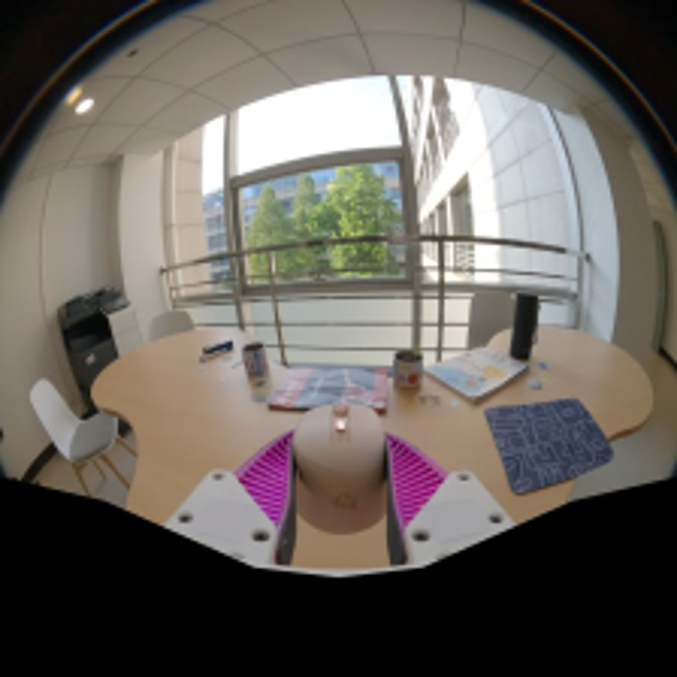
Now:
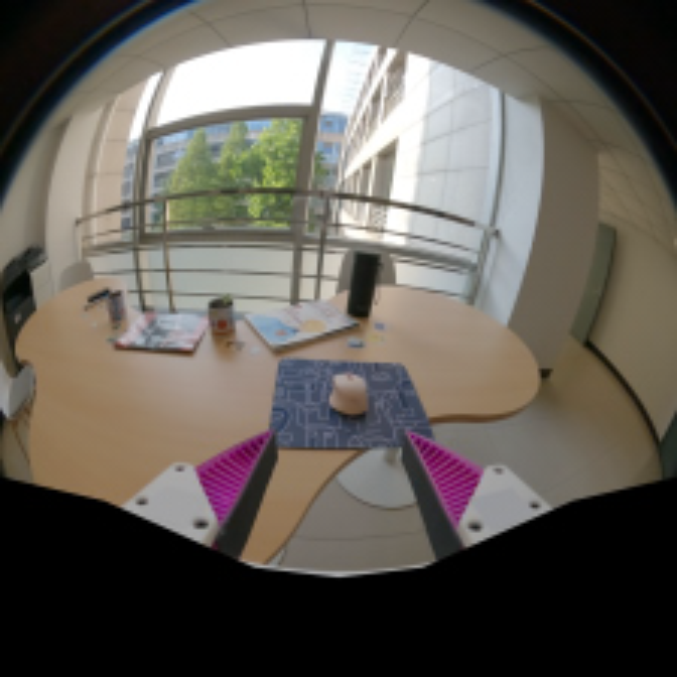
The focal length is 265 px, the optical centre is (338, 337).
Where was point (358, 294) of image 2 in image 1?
[522, 336]
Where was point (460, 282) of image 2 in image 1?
[563, 313]
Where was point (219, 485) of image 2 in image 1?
on the gripper
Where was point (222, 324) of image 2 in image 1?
[412, 379]
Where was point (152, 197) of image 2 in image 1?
[251, 249]
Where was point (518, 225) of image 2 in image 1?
[603, 245]
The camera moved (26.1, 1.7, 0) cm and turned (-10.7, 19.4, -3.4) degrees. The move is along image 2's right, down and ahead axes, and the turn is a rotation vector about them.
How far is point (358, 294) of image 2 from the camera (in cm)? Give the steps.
Same point in image 1: (522, 336)
Lens distortion: too large to triangulate
Depth ~ 83.0 cm
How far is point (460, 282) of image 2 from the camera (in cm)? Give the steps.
Same point in image 1: (563, 313)
Lens distortion: too large to triangulate
Depth ~ 218.3 cm
